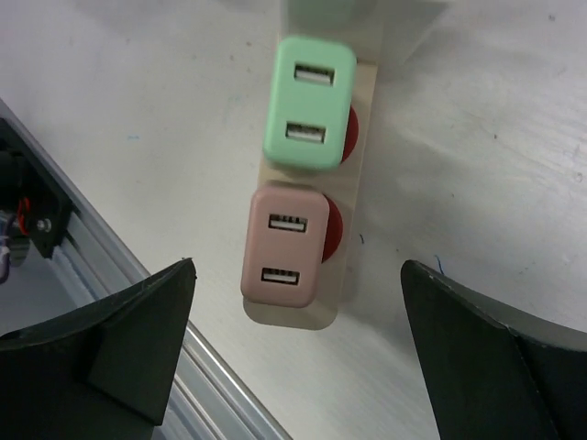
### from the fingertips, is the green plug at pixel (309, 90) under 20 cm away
Yes.

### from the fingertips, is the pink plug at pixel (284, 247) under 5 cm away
Yes.

